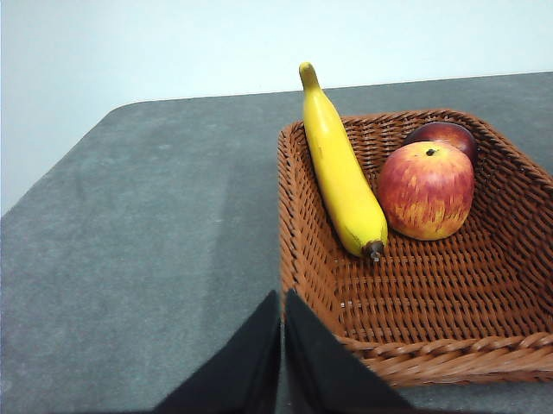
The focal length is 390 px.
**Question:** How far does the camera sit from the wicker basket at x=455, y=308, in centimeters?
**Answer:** Roughly 25.3 centimeters

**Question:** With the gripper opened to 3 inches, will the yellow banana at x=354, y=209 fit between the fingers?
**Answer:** Yes

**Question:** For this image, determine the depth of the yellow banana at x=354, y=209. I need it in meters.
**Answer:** Roughly 0.281 meters

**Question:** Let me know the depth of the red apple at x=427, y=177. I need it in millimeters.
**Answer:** Roughly 278 millimeters

